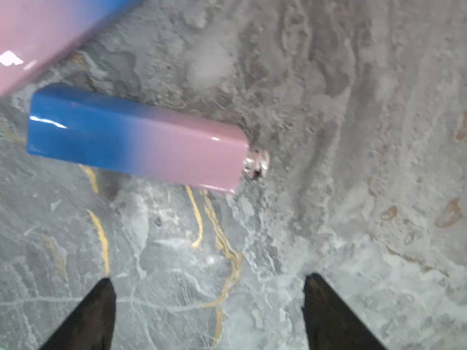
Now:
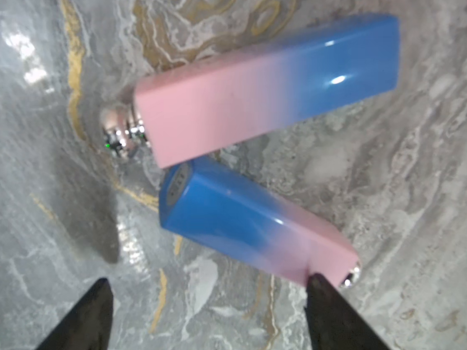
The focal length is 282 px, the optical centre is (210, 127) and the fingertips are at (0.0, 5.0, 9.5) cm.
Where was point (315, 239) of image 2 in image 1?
[185, 133]
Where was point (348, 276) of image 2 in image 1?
[256, 172]
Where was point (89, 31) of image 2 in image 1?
out of view
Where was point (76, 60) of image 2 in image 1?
out of view
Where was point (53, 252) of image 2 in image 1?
out of view
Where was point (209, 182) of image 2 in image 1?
[49, 97]
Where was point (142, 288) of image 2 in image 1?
[80, 232]
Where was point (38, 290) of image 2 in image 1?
out of view
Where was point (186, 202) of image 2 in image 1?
[37, 123]
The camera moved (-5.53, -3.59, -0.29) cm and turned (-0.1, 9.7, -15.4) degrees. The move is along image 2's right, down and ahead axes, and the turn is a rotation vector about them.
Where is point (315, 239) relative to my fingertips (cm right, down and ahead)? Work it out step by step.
Same point in image 1: (185, 133)
Lens distortion: small
Without the rotation = (185, 133) rotated by (0.1, -9.7, 15.4) degrees = (136, 119)
Parallax in x = 136 − 315 = -179 px
Pixels from centre = 136 − 210 = -74 px
Depth = (focal length × move right − pixels from centre × move ahead) ÷ parallax = (282 × (-5.53) − (-74) × (-0.29)) ÷ (-179) = (-1559.46 − 21.46) ÷ (-179) = -1580.92 ÷ (-179) = 8.8 cm
Right of the camera ≈ 3.3 cm
Down from the camera ≈ 3.3 cm
Offset = (right, down, depth) − fingertips = (3.3, 3.3, 8.8) − (0.0, 5.0, 9.5) = (3.3, -1.7, -0.7) cm
Between the fingers? no
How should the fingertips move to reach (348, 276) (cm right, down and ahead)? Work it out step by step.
Same point in image 1: (256, 172)
Lens distortion: small
Without the rotation = (256, 172) rotated by (0.1, -9.7, 15.4) degrees = (195, 175)
Parallax in x = 195 − 348 = -153 px
Pixels from centre = 195 − 210 = -15 px
Depth = (focal length × move right − pixels from centre × move ahead) ÷ parallax = (282 × (-5.53) − (-15) × (-0.29)) ÷ (-153) = (-1559.46 − 4.35) ÷ (-153) = -1563.81 ÷ (-153) = 10.2 cm
Right of the camera ≈ 5.0 cm
Down from the camera ≈ 5.1 cm
Offset = (right, down, depth) − fingertips = (5.0, 5.1, 10.2) − (0.0, 5.0, 9.5) = (5.0, 0.1, 0.7) cm
Between the fingers? no
